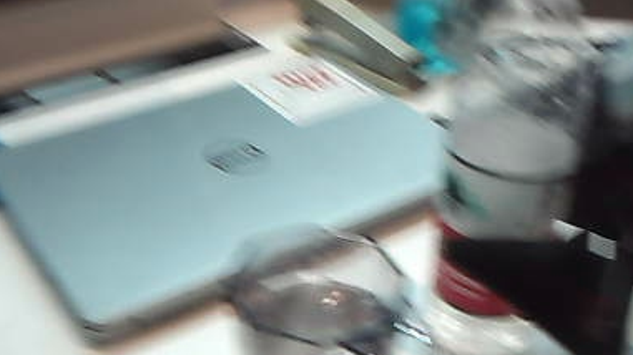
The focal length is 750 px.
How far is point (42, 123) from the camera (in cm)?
64.3
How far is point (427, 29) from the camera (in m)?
0.701
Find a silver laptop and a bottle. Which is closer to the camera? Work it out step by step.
Silver laptop: pixel (135, 209), depth ≈ 51.2 cm
Bottle: pixel (522, 97), depth ≈ 33.6 cm
Depths: 33.6 < 51.2
Answer: bottle
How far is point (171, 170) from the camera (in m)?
0.552
